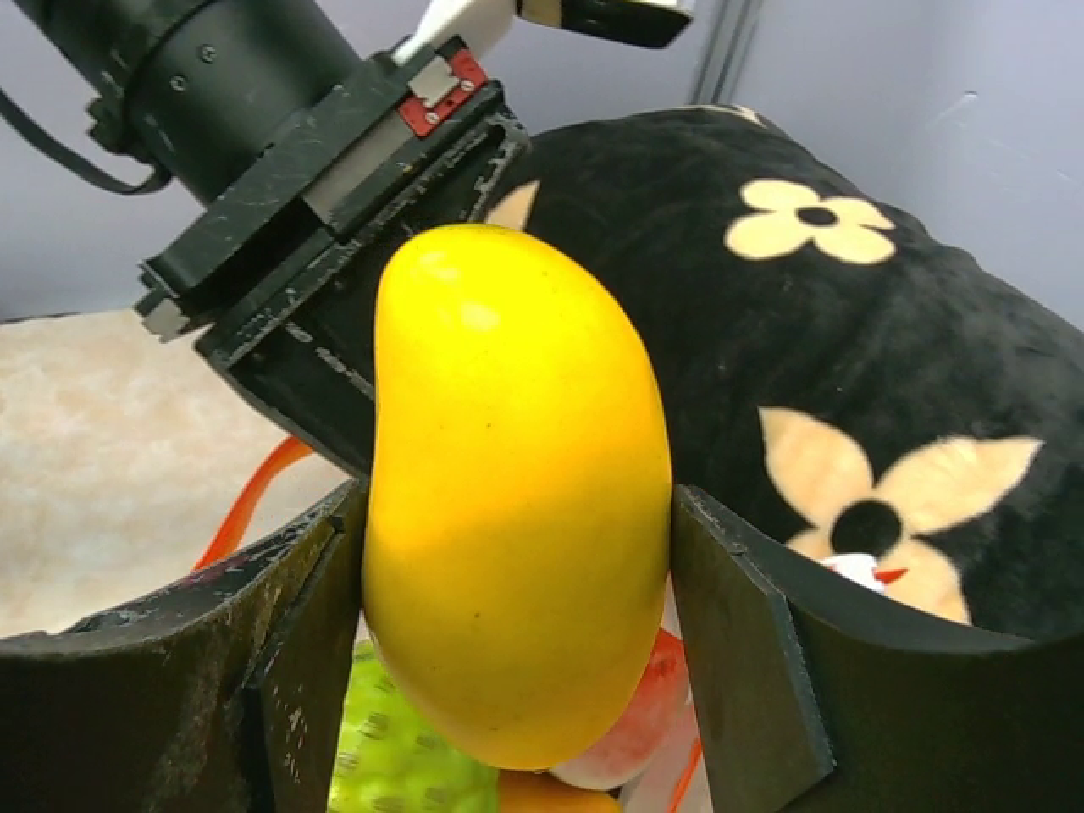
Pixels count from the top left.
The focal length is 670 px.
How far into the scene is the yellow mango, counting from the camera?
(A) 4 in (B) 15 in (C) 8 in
A
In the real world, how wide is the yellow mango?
2 in
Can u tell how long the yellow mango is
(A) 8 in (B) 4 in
B
